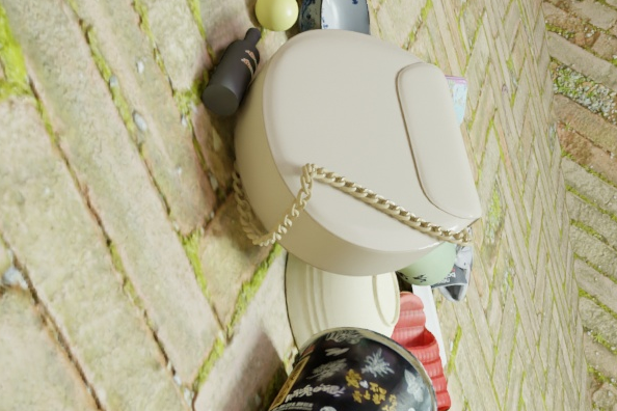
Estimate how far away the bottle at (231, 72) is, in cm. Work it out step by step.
Opposite edges: (254, 27), (214, 116)
Actual size ≈ 8.3 cm
Apparent size = √((254 - 214)² + (116 - 27)²) = 98 px
Focal length ≈ 950 px
Distance = focal length × actual size / apparent size = 950 × 8.3 / 98 = 80.5 cm
